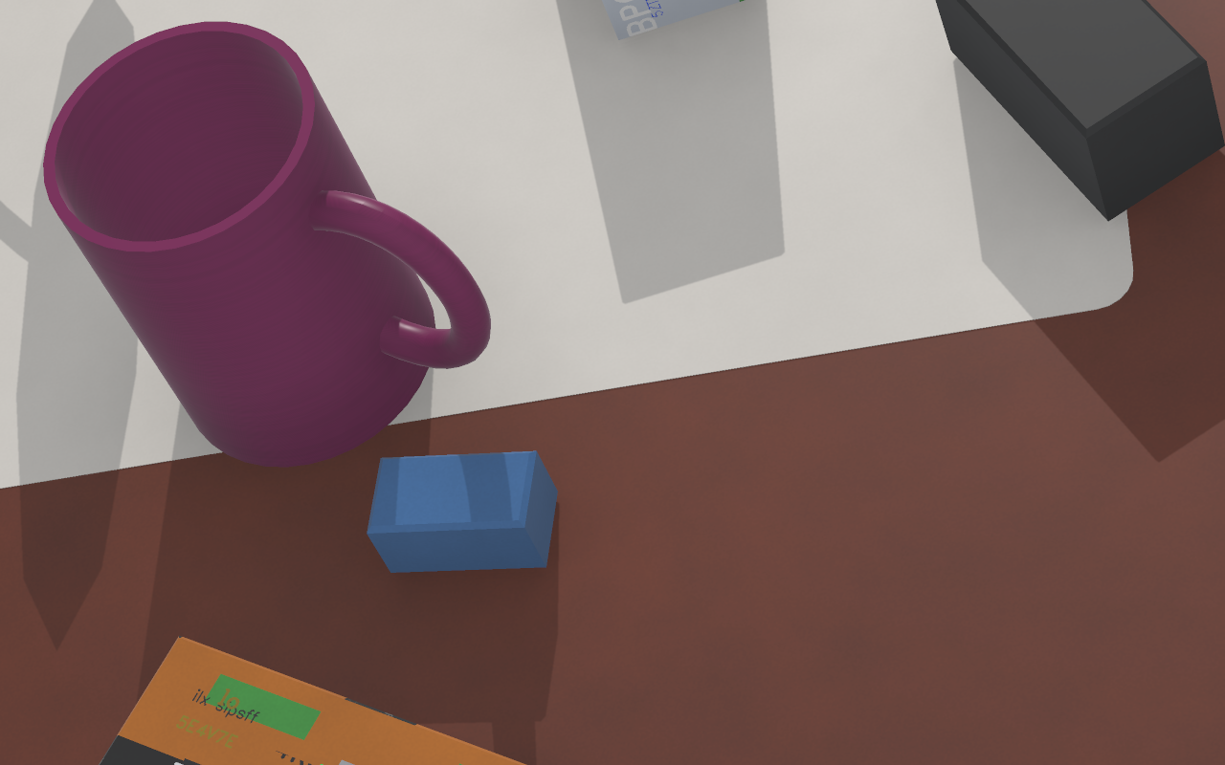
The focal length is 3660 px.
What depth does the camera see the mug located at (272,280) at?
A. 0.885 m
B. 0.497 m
A

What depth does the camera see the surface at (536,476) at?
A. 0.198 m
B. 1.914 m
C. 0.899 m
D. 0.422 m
C

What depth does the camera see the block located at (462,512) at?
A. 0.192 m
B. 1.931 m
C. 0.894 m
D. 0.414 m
C

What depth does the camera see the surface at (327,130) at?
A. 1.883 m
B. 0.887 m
B

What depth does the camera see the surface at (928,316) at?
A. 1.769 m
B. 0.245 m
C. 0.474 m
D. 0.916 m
D

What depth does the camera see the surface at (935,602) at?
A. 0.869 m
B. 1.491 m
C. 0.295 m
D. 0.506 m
A

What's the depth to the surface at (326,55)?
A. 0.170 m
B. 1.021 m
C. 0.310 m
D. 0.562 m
B

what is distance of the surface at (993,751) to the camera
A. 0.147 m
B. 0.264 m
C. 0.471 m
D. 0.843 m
D

